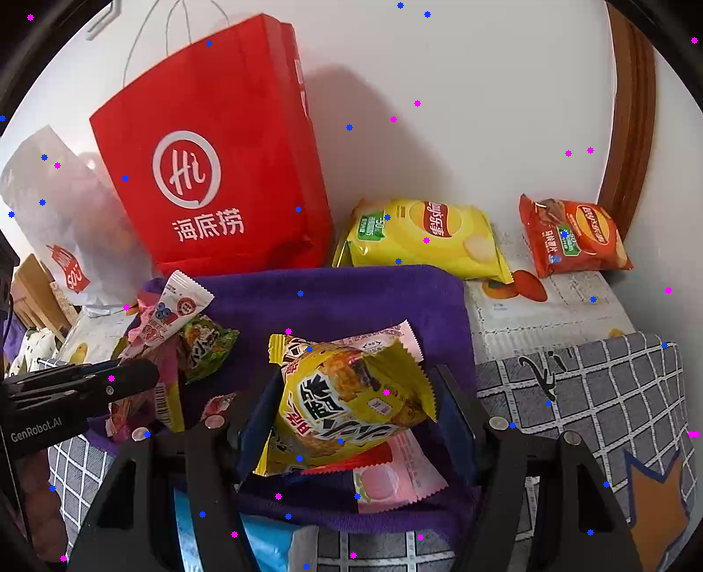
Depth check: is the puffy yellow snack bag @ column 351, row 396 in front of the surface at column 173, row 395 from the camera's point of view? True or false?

True.

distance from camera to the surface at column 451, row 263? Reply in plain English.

10.2 inches, roughly.

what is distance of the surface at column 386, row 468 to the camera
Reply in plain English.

I'd estimate 5.4 inches.

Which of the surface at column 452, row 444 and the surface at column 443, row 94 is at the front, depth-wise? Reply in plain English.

The surface at column 452, row 444 is nearer.

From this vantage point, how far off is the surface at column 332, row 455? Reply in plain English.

Depth: 3.9 inches.

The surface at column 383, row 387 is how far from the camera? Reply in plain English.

It's 3.6 inches away.

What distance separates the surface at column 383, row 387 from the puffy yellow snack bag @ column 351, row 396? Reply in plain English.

approx 0.5 inches

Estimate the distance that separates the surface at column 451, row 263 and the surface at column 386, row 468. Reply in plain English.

It's about 7.8 inches.

